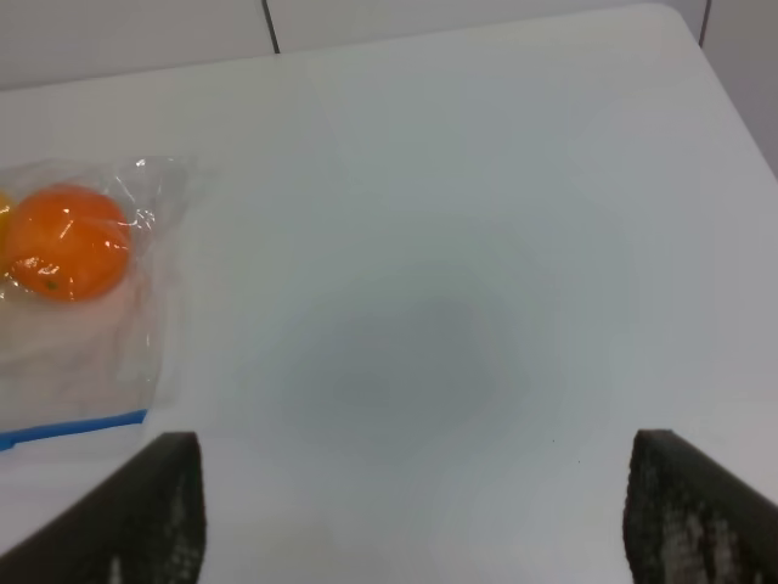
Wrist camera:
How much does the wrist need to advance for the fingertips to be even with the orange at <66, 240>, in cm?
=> 34.1
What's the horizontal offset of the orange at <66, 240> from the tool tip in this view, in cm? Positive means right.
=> -20.3
